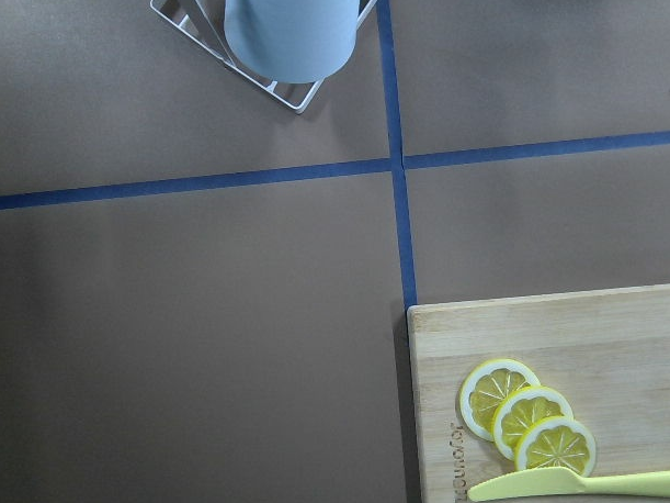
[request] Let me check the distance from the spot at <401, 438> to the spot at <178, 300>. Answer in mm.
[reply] It's about 196 mm.
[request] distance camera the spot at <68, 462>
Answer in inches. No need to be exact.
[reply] It's 15 in away.
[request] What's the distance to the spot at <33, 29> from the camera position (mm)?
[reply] About 379 mm.
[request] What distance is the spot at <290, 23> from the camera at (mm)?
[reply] I'd estimate 249 mm.
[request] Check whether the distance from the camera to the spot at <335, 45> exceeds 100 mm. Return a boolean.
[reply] True
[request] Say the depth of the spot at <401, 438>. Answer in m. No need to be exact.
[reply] Roughly 0.38 m.
